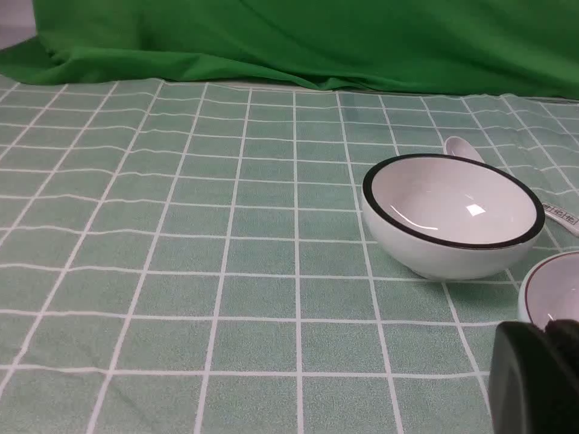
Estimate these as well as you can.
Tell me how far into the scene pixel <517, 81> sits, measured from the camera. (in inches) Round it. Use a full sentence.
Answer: From where the picture was taken, pixel <517, 81> is about 25 inches away.
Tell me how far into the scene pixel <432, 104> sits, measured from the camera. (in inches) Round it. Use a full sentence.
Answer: From where the picture was taken, pixel <432, 104> is about 23 inches away.
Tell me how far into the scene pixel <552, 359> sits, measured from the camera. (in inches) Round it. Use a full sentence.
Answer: From where the picture was taken, pixel <552, 359> is about 4 inches away.
